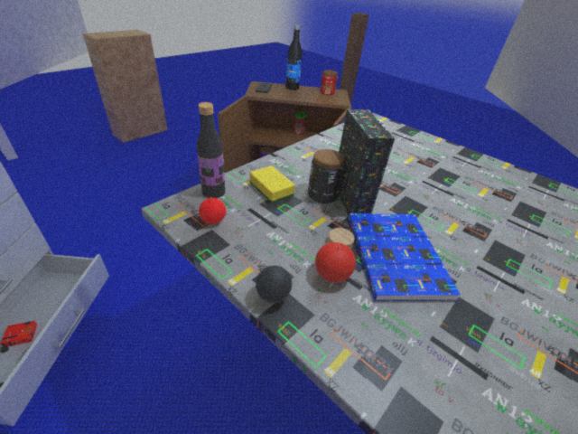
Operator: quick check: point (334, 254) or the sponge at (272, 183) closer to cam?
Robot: point (334, 254)
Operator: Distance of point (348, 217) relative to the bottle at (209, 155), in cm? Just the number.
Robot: 36.7
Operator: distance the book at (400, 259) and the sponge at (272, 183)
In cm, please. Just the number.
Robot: 36.4
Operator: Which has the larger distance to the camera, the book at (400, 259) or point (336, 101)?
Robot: point (336, 101)
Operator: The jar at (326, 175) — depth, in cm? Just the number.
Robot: 77.1
